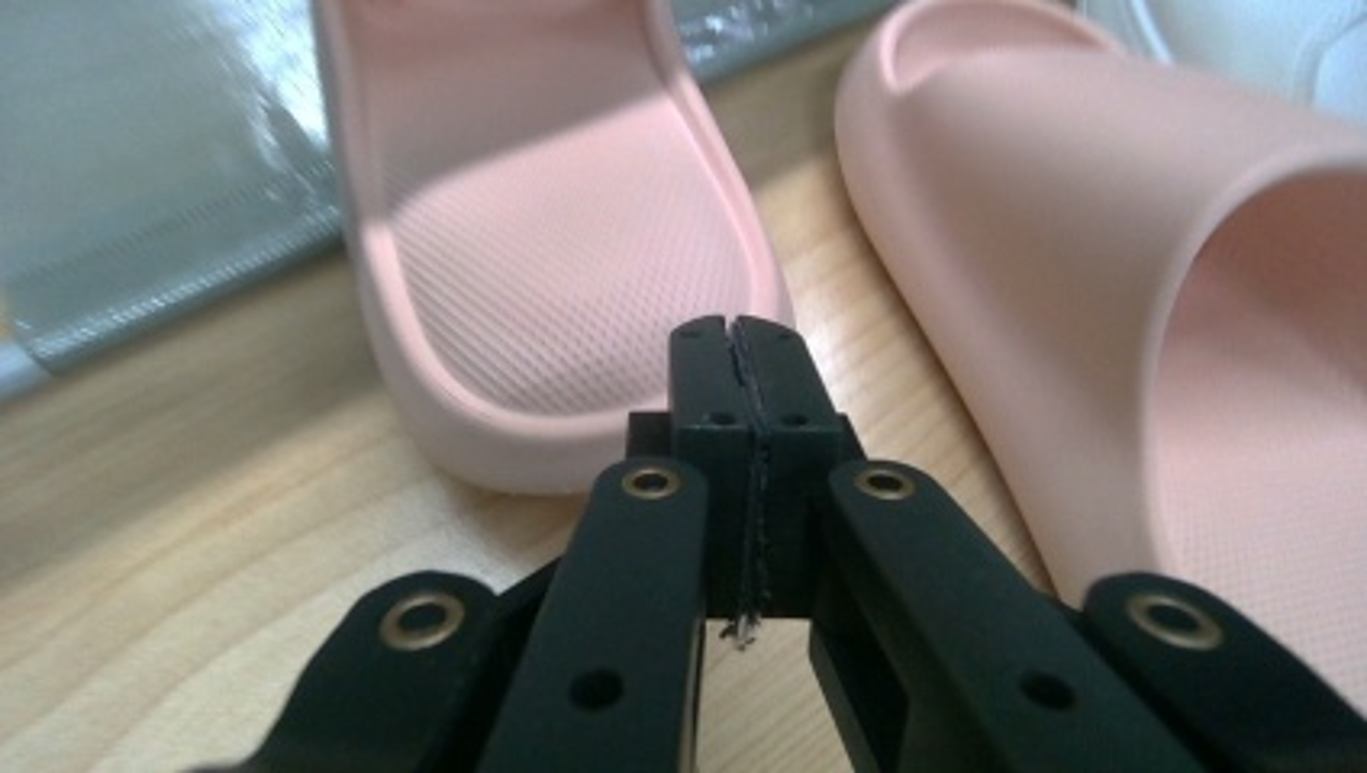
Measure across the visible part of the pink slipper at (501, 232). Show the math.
True size ≈ 8.3 cm
Opposite edges: (358, 265), (738, 180)
Apparent size = √((738 - 358)² + (265 - 180)²) = 389 px
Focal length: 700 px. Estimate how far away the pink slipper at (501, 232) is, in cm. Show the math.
Distance = focal length × true size / apparent size = 700 × 8.3 / 389 = 14.9 cm
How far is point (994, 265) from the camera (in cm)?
16.4
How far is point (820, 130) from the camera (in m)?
0.231
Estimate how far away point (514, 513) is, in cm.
16.0
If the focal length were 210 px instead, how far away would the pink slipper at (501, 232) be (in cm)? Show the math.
Distance = focal length × true size / apparent size = 210 × 8.3 / 389 = 4.5 cm
